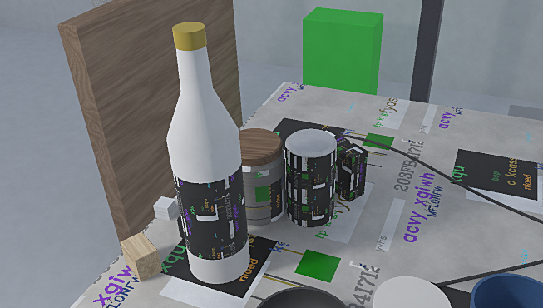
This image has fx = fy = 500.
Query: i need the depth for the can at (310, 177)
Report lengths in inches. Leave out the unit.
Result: 24.7
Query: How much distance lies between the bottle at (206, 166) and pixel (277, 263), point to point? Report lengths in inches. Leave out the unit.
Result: 7.3
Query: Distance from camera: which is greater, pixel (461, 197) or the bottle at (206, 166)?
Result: pixel (461, 197)
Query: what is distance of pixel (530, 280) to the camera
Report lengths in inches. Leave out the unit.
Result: 18.1
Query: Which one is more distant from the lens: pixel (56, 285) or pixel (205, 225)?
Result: pixel (56, 285)
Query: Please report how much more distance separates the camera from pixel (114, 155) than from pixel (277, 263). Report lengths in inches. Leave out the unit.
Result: 32.3
